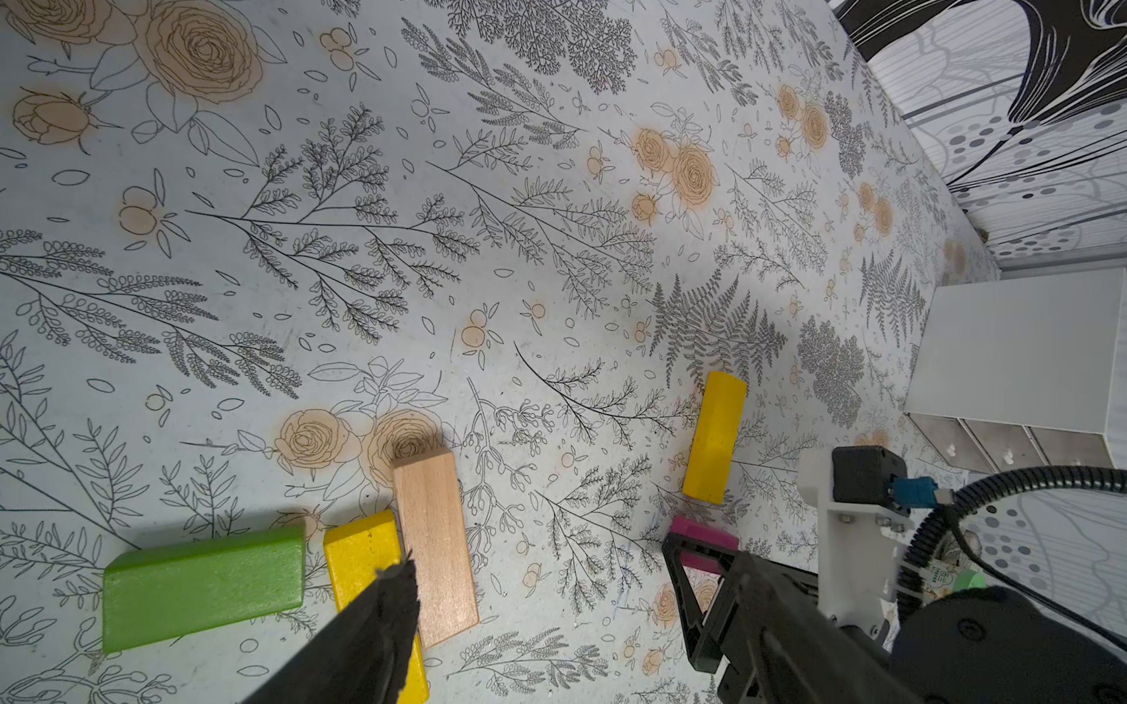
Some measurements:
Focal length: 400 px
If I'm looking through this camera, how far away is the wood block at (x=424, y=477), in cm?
Its depth is about 19.8 centimeters.
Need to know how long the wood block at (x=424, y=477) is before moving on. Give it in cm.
About 9.2 centimeters, I think.
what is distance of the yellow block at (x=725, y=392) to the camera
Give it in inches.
Looks like 11.8 inches.
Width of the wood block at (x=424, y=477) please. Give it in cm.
2.8 centimeters, roughly.
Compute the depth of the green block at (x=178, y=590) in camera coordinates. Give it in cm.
Depth: 15.5 centimeters.
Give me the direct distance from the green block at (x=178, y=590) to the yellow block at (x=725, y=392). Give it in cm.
approx 31.4 centimeters
